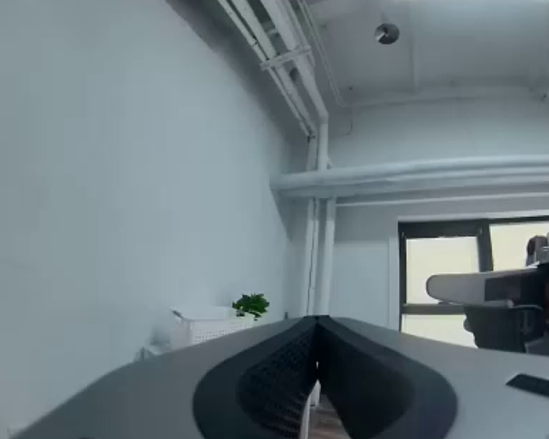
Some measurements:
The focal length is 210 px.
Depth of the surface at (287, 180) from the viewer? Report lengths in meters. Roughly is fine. Approximately 1.96 m
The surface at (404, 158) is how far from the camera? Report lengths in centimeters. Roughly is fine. Approximately 182 cm
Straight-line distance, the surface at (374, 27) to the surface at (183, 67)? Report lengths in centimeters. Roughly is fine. Approximately 174 cm
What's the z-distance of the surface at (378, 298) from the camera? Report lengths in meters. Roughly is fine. Approximately 1.76 m
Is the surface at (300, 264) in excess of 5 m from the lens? No
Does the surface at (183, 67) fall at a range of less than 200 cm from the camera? Yes
